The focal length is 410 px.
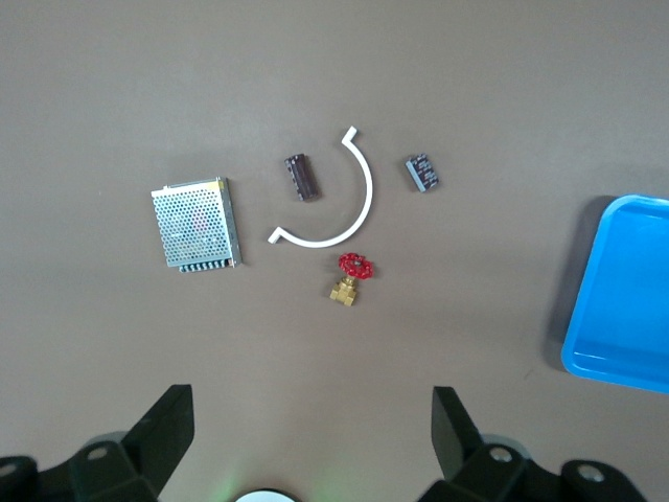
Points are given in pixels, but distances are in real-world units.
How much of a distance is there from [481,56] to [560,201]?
22.7 centimetres

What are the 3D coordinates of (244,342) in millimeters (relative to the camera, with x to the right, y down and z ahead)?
(-147, 137, 635)

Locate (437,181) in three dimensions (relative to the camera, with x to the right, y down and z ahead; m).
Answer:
(0.139, -0.103, 0.563)

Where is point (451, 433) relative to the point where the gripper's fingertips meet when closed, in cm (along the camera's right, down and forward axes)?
(4.5, -0.8, -4.0)

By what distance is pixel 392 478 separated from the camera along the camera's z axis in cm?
66.1

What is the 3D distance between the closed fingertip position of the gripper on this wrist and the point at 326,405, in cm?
51.3

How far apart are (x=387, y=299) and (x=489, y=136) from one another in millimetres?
272

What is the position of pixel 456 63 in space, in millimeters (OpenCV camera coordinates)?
(160, -259, 543)

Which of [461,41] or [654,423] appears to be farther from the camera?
[654,423]

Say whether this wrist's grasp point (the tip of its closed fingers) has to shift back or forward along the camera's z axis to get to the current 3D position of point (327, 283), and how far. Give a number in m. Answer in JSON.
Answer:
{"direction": "forward", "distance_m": 0.445}

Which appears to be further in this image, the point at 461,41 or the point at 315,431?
the point at 315,431

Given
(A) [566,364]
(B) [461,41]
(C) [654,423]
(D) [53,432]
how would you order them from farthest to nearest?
1. (D) [53,432]
2. (C) [654,423]
3. (A) [566,364]
4. (B) [461,41]

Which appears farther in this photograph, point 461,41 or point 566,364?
point 566,364

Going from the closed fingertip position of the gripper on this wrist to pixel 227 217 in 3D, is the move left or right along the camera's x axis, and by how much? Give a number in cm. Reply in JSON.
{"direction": "left", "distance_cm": 14.6}

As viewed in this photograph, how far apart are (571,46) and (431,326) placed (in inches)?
16.77

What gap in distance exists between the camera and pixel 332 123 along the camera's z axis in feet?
1.861

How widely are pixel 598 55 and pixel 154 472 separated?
659 millimetres

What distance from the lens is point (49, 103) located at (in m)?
0.588

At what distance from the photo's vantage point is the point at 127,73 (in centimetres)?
57.4

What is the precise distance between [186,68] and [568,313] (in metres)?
0.654

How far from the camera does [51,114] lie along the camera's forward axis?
0.591 m

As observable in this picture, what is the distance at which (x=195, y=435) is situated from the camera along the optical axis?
0.671 m

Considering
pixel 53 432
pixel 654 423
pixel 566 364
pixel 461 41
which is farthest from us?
pixel 53 432

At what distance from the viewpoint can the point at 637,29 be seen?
522 millimetres

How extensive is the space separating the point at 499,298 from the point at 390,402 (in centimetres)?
23.2

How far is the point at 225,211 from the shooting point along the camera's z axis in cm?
56.6

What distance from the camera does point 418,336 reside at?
0.615m
